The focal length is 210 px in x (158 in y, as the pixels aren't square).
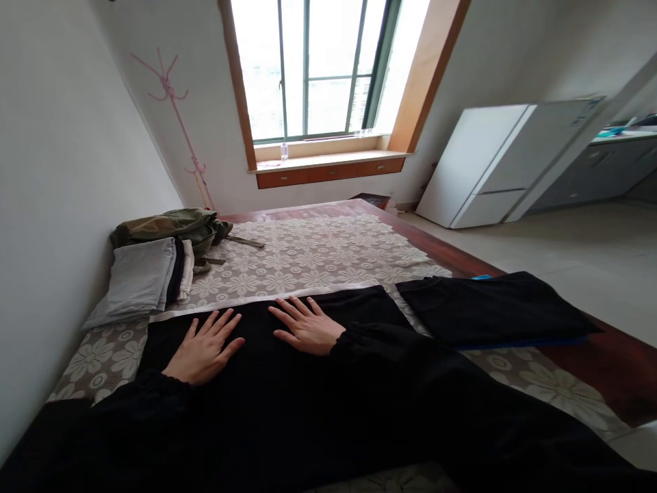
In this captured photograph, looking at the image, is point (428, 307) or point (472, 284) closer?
point (428, 307)

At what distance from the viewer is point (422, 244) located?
2.612 feet

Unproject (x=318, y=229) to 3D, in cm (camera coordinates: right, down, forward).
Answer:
(-4.8, -8.6, 83.0)

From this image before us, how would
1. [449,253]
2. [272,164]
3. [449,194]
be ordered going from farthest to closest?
[449,194]
[272,164]
[449,253]

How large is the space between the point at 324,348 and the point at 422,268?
1.372 ft

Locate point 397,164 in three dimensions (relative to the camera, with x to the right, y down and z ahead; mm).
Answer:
(633, -1089, 2386)

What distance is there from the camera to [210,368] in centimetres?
31.2

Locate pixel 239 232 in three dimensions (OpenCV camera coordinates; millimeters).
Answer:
(-345, -74, 775)

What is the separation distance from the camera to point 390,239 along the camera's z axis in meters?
0.80

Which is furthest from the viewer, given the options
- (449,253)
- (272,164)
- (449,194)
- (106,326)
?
(449,194)

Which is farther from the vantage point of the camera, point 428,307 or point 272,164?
point 272,164

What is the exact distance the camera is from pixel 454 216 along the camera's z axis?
2.50m

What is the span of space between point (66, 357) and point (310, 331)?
1.662 feet

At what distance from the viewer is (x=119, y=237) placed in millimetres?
520

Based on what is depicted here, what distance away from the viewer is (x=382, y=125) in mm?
2491

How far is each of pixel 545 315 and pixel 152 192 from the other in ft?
5.75

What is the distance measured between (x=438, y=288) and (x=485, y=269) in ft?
0.77

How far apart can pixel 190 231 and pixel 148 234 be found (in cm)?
12.4

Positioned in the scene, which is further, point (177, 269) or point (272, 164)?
point (272, 164)

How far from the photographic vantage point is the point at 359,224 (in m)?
0.90

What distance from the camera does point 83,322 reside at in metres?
0.35

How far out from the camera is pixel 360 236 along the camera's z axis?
80.5cm

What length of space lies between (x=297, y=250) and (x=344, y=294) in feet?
0.81
